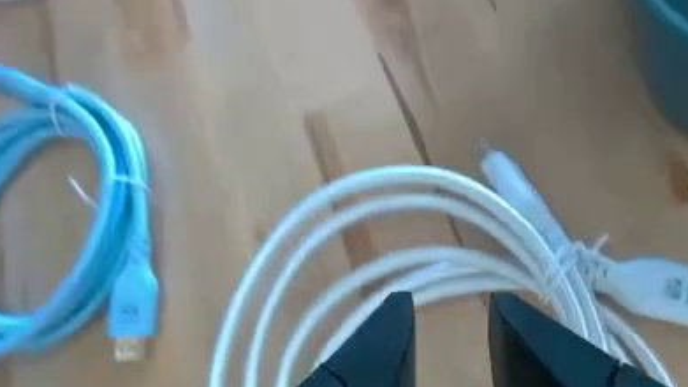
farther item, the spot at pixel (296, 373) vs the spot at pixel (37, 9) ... the spot at pixel (37, 9)
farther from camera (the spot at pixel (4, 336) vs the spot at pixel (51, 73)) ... the spot at pixel (51, 73)
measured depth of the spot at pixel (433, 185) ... 0.22 metres
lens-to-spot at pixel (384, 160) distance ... 0.25 metres
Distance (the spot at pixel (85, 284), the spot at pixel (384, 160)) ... 0.14 metres
